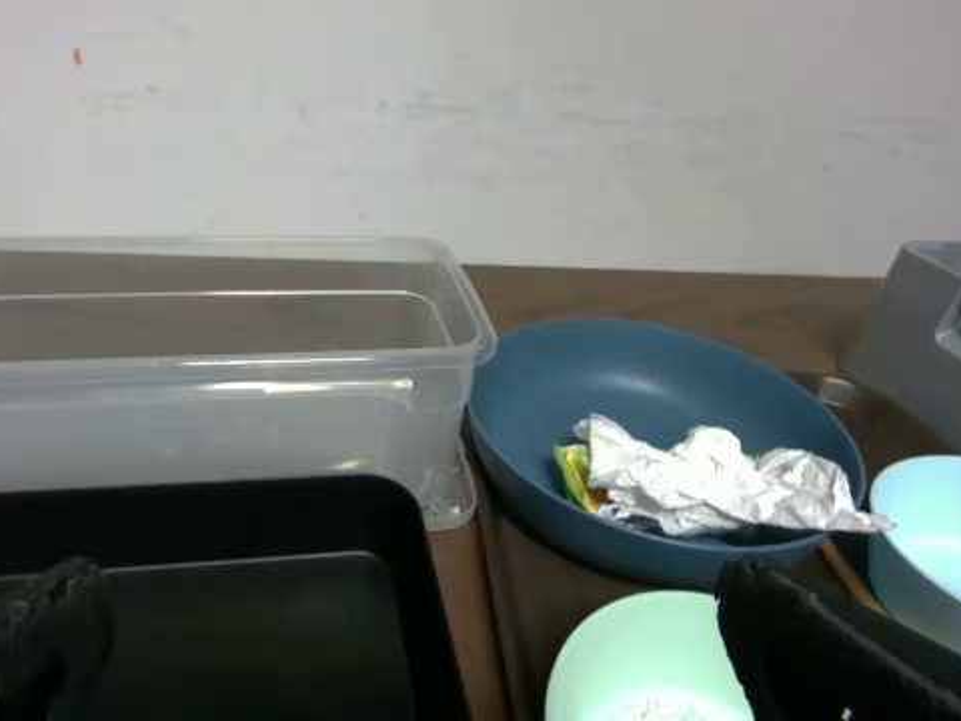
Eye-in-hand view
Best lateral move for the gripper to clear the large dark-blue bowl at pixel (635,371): left.
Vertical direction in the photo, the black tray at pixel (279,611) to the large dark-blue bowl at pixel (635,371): up.
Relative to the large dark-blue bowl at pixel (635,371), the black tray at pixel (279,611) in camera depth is closer.
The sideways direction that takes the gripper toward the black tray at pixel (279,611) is left.
